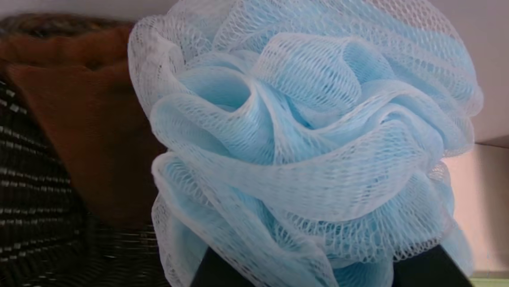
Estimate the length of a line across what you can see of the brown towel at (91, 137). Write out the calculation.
True size ~ 12.7 cm
Edge pixels: (63, 37), (117, 226)
Apparent size = sqrt((117 - 63)**2 + (226 - 37)**2) = 197 px
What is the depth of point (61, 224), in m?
0.215
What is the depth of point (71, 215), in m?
0.225
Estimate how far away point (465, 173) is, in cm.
38.0
